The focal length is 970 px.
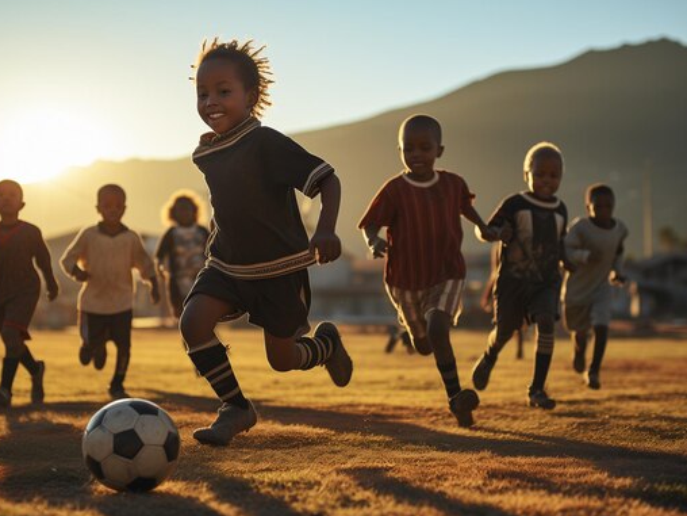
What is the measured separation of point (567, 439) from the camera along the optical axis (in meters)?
6.09

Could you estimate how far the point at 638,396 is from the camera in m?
9.11

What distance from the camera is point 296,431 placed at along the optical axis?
6366mm

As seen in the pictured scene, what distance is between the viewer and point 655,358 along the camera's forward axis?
17027mm

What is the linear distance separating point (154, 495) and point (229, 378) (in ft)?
4.28

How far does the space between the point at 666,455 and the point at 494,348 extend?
2837 mm

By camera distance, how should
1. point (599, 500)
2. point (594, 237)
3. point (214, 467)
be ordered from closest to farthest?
point (599, 500), point (214, 467), point (594, 237)

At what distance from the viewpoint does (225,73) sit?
5.37m

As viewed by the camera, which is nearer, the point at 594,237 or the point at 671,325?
the point at 594,237

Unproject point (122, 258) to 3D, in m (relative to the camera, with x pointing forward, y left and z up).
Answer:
(9.57, 2.19, 0.00)

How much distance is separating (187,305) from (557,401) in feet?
14.3

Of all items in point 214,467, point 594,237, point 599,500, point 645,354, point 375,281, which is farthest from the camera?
point 375,281

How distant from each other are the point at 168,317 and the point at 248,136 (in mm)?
48390

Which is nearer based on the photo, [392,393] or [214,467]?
[214,467]

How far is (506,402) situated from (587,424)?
1.69 metres

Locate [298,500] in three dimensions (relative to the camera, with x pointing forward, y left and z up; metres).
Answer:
(3.89, 0.18, -0.97)

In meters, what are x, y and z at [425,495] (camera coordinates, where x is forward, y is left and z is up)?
(3.99, -0.33, -0.97)

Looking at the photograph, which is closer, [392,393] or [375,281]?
[392,393]

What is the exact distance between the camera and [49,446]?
226 inches

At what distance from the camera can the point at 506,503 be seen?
3772mm

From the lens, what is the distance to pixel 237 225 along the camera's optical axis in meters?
5.35

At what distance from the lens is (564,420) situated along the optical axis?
7102 millimetres

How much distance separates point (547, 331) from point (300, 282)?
304 centimetres
